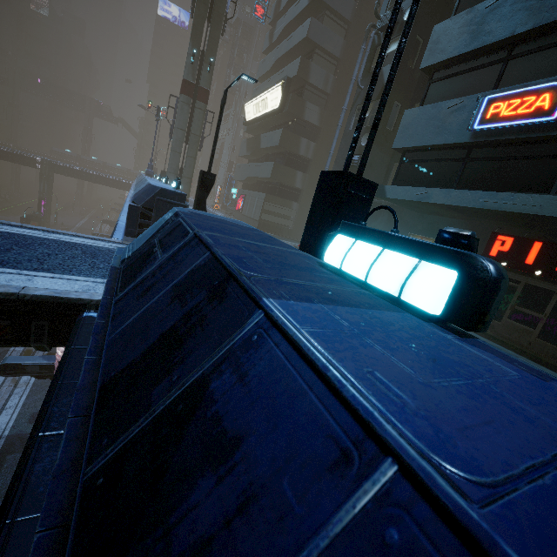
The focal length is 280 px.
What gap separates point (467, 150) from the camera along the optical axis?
363 inches

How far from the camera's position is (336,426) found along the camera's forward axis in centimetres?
63

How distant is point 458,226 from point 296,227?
1914 centimetres

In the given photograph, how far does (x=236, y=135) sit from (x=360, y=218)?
5286 centimetres

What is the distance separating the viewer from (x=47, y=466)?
2.34 m

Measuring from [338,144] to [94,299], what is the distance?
29.2 meters

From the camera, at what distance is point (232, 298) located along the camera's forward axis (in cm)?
128

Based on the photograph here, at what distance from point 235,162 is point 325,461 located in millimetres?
55649

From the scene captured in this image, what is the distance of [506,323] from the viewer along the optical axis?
10250mm

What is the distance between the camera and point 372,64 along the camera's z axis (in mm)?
15727

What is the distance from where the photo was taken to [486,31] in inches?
351

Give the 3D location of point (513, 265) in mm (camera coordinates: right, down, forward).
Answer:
(8037, -431, 9508)

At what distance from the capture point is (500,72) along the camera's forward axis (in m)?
8.64

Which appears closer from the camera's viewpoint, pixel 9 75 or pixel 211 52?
pixel 211 52

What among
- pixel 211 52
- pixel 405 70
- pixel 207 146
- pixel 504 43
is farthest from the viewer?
pixel 207 146

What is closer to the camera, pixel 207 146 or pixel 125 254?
pixel 125 254

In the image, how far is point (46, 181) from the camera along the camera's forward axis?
47094 millimetres

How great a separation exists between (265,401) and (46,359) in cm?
1685

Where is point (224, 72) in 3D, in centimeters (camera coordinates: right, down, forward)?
(-1169, -4425, 5988)

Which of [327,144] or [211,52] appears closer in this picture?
[211,52]

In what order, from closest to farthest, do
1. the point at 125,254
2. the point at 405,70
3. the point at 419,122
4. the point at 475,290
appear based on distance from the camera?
1. the point at 475,290
2. the point at 125,254
3. the point at 419,122
4. the point at 405,70

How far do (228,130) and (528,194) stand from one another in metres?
54.3

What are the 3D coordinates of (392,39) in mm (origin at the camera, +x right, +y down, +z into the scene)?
(5987, -12499, 14570)
